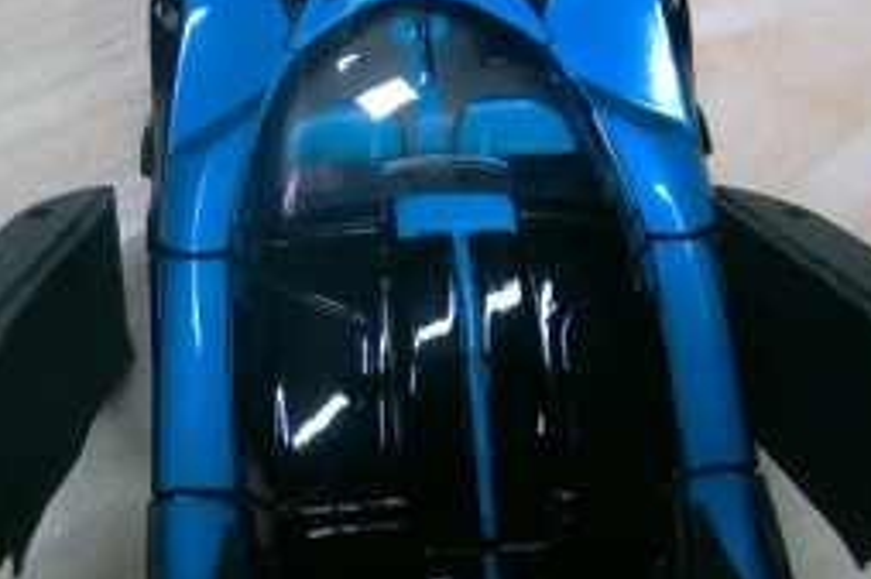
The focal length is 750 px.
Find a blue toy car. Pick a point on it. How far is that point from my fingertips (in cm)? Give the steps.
Where the fingertips would meet: at (393, 231), depth ≈ 11.4 cm
Blue toy car: at (447, 423), depth ≈ 6.9 cm
Ahead = object depth − fingertip depth = 6.9 − 11.4 = -4.5 cm
Right of the fingertips ≈ 0.1 cm
Down from the fingertips ≈ 1.5 cm
Distance = √(ahead² + right² + down²) = √((-4.5)² + 0.1² + 1.5²) = 4.7 cm
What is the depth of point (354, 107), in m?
0.08
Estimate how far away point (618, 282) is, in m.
0.07
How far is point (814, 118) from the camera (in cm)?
11.5
